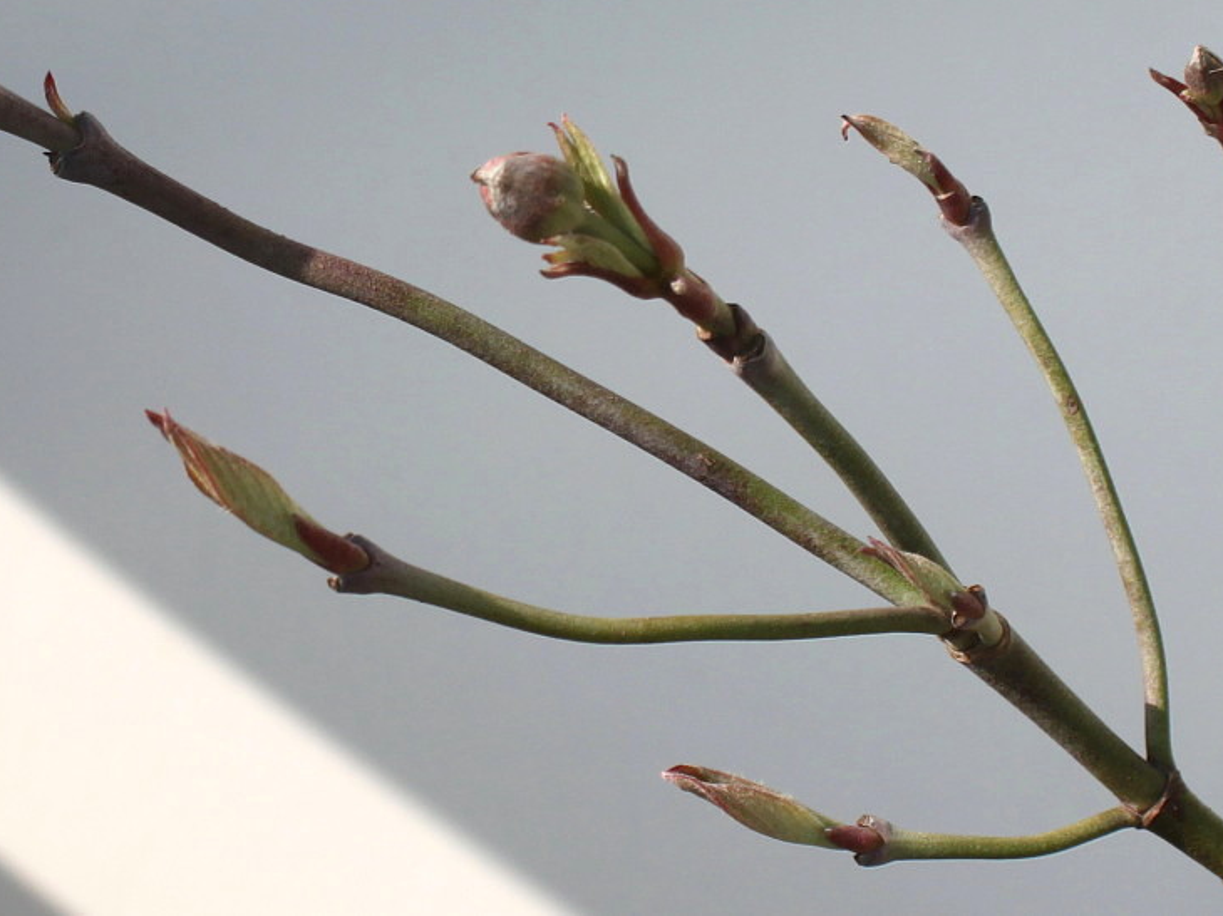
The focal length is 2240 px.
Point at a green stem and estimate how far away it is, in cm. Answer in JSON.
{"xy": [474, 342], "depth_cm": 15.9}
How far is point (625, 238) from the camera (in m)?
0.155
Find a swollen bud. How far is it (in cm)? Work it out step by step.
Position in the image: (580, 215)
Opposite edges: (495, 158), (676, 278)
Apparent size = sqrt((676 - 495)^2 + (278 - 158)^2) = 217 px
Real size ≈ 1.5 cm
Depth = focal length * real size / apparent size = 2240 * 1.5 / 217 = 15.5 cm
